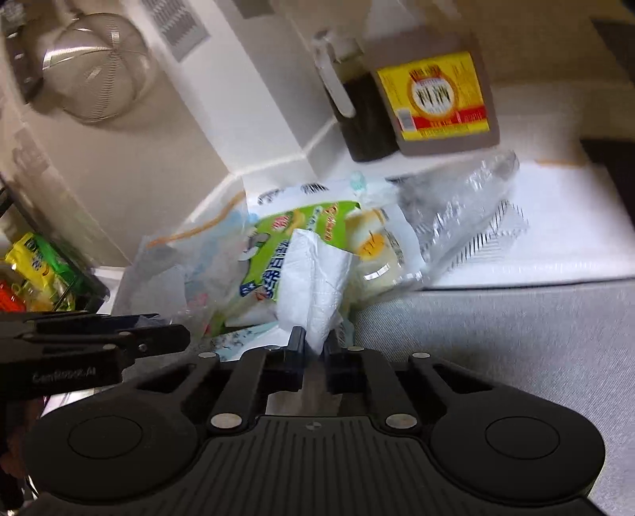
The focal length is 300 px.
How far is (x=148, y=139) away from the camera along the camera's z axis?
0.34m

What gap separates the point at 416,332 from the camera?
17.8 centimetres

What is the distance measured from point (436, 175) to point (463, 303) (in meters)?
0.13

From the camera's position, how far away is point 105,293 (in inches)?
20.39

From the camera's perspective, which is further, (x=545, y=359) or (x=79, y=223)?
(x=79, y=223)

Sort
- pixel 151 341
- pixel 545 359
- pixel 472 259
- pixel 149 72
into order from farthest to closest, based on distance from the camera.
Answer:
pixel 149 72 > pixel 472 259 > pixel 151 341 > pixel 545 359

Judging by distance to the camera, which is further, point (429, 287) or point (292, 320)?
point (429, 287)

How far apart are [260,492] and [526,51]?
0.48 meters

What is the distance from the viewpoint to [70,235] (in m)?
0.41

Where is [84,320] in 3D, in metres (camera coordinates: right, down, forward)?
(-0.172, 0.042, 0.172)

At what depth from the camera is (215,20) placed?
260 mm

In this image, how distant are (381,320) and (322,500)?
169 mm

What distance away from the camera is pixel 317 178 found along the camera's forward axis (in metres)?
0.40

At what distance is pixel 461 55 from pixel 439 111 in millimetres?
75

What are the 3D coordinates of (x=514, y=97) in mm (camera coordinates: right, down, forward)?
(279, -233, 298)

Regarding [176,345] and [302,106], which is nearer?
[176,345]

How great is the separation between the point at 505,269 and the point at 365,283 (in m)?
0.10

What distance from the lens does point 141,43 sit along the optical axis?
10.39 inches

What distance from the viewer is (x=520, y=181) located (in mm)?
203

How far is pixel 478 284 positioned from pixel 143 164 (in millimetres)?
402

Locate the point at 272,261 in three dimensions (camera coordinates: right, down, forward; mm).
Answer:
(-28, -2, 197)

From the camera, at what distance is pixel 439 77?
0.840 ft

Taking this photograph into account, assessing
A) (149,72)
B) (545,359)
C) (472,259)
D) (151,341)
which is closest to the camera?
(545,359)
